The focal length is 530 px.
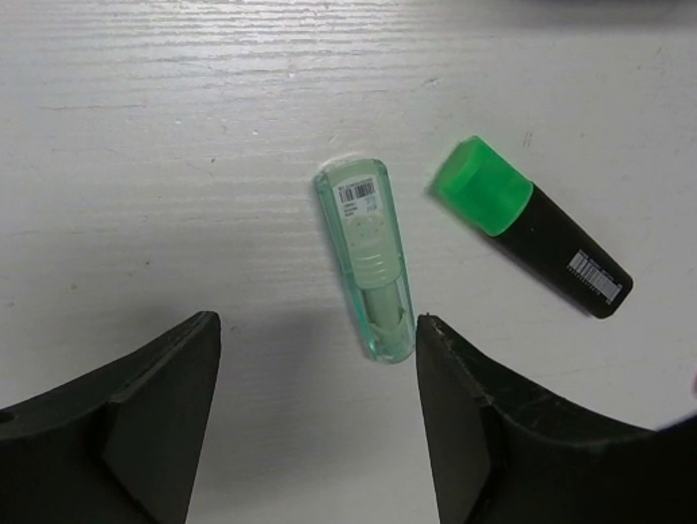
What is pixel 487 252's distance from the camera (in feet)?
0.748

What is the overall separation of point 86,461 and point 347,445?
6.89 inches

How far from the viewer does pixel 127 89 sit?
180 millimetres

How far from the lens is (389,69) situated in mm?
199

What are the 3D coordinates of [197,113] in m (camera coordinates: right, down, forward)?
(-0.054, -0.053, 0.187)

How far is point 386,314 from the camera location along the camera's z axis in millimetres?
210

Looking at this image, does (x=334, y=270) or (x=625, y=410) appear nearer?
(x=334, y=270)

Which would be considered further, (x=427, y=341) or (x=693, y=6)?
(x=693, y=6)

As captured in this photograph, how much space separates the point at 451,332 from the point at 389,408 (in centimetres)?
11.8

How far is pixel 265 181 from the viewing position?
0.199 metres

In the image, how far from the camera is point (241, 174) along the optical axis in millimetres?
196

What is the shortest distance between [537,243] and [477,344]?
5.3cm

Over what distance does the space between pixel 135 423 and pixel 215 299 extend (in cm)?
11.8

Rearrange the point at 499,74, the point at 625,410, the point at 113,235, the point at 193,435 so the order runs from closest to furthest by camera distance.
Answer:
the point at 193,435, the point at 113,235, the point at 499,74, the point at 625,410

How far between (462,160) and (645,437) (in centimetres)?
17.1

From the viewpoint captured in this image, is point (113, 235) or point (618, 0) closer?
point (113, 235)

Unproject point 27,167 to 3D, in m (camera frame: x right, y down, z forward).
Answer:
(-0.111, -0.032, 0.178)

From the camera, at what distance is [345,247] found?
200mm

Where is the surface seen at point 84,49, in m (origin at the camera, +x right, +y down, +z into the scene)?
(-0.089, -0.071, 0.174)

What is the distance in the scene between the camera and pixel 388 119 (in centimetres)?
20.4

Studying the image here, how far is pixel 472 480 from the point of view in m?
0.087

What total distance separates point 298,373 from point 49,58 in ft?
0.482

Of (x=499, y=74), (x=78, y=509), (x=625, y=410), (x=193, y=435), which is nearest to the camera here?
(x=78, y=509)
